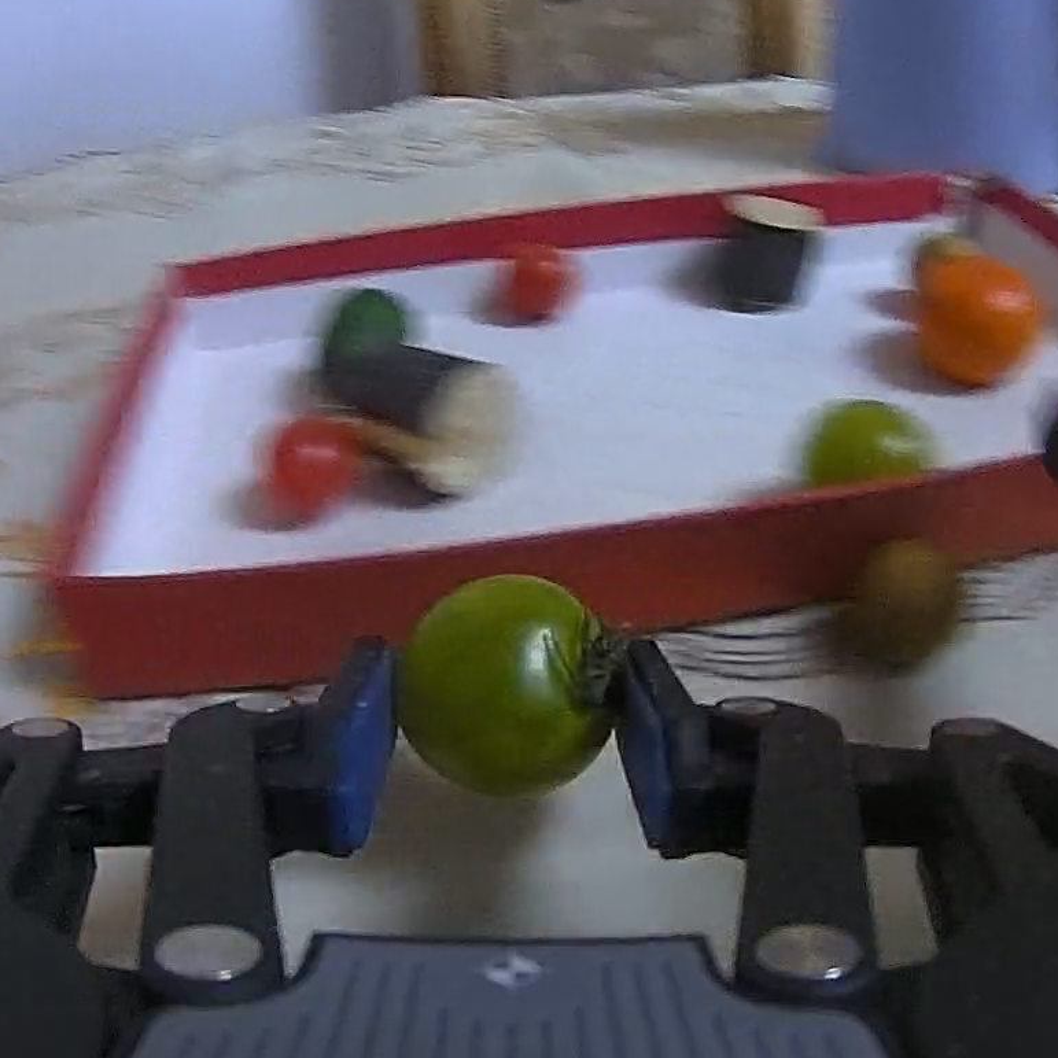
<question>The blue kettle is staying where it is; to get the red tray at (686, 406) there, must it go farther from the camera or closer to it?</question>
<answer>farther</answer>
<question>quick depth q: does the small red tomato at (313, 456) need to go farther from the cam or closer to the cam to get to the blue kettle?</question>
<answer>farther</answer>
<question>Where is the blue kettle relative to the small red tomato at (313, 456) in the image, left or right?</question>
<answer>right</answer>
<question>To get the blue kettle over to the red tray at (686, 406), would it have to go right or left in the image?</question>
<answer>left</answer>
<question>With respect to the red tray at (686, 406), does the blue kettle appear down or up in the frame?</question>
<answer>up</answer>
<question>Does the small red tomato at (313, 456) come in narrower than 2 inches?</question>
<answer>yes</answer>
